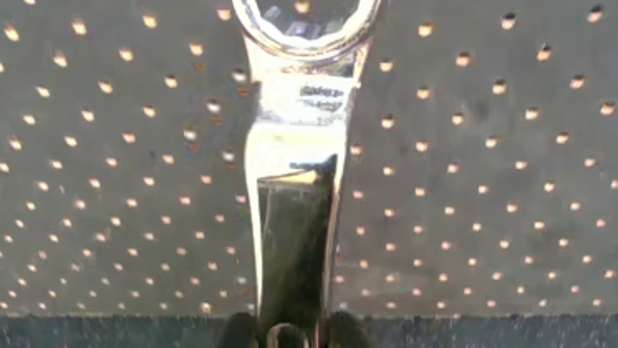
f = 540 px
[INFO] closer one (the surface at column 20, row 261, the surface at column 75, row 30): the surface at column 75, row 30
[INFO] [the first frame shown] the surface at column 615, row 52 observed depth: 17.8 centimeters
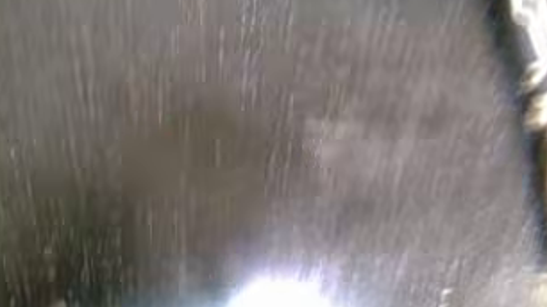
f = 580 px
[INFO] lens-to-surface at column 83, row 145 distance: 18.7 centimeters
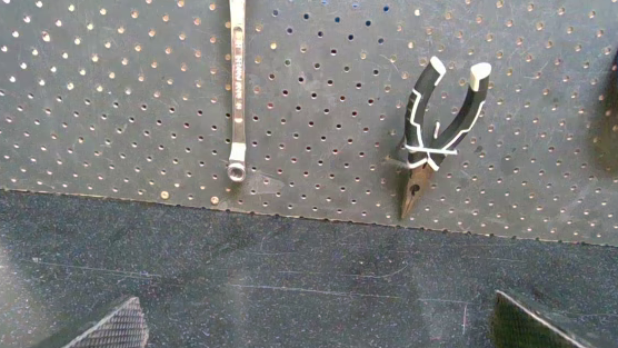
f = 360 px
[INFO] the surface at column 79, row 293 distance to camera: 26.8 centimeters
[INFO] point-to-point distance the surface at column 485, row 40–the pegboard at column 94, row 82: 34.2 centimeters
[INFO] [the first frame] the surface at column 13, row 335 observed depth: 32.0 centimeters
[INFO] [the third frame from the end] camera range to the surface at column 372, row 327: 30.2 centimeters
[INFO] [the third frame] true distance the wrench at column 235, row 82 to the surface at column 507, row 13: 23.1 centimeters
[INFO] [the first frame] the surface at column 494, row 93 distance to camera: 19.1 centimeters
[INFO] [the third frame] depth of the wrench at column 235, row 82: 30.9 centimeters
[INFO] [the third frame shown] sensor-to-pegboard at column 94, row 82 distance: 32.2 centimeters
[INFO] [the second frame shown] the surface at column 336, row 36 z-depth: 21.4 centimeters
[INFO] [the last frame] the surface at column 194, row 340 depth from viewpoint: 24.5 centimeters
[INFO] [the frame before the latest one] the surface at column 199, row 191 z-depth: 19.7 centimeters
